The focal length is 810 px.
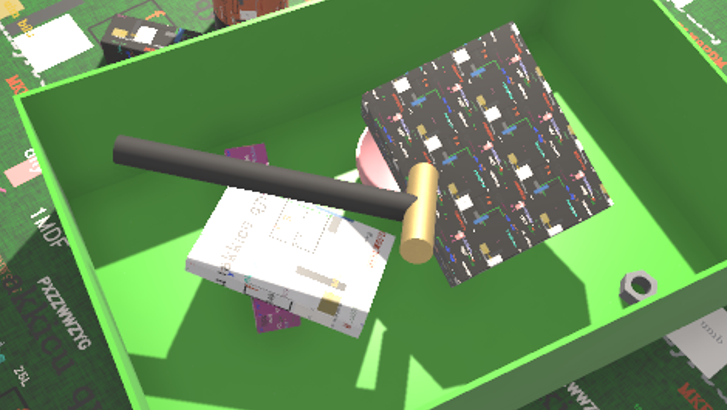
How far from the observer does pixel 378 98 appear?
763mm

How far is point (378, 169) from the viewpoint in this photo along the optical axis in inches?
34.56

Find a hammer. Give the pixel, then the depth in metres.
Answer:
(300, 187), 0.683 metres

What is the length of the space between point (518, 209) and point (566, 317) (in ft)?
0.470

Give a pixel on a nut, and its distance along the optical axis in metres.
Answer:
(639, 280), 0.834 metres

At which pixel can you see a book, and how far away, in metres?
[293, 257], 0.758 metres

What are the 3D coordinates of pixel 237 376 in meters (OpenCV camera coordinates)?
(-0.119, 0.163, 0.757)

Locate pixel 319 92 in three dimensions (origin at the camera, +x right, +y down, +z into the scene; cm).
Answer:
(-4.9, -12.3, 90.2)

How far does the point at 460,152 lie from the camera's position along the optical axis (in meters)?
0.755

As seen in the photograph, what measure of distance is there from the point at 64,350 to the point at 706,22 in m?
0.856

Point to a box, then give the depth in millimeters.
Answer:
[486, 152], 755 millimeters

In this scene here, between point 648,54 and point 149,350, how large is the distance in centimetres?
58.4

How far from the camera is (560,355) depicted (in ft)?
2.117

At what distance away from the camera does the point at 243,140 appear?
90.0 cm

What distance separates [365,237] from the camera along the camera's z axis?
794 millimetres

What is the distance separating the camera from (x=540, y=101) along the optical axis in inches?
30.10

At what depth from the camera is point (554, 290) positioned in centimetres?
83.0
